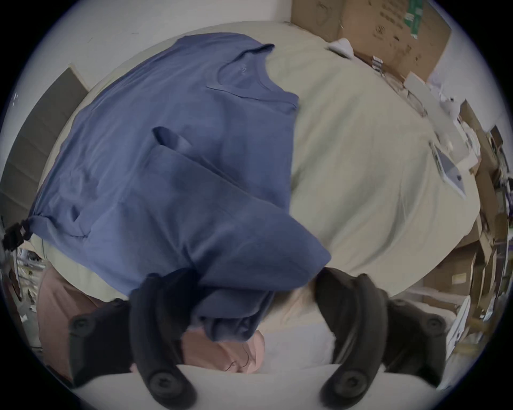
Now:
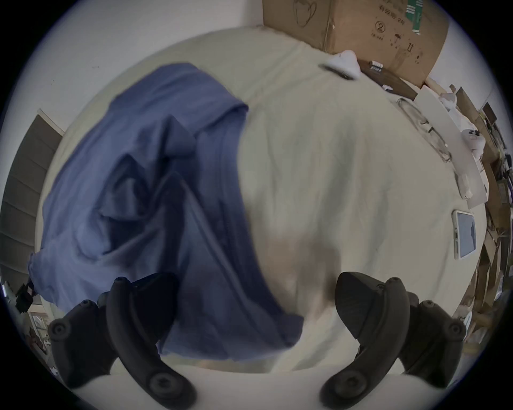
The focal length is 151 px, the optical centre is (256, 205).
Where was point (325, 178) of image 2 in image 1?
[315, 78]
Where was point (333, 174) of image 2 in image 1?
[320, 79]
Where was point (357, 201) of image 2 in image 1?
[335, 89]
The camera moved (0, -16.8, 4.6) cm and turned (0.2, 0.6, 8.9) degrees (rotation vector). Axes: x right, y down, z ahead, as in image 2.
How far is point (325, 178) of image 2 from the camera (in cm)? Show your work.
Match in image 1: (315, 78)
Lens distortion: too large to triangulate
Depth by eye ~ 10.9 cm
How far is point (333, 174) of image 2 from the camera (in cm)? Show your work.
Match in image 1: (320, 79)
Lens distortion: too large to triangulate
Depth by eye ~ 11.0 cm
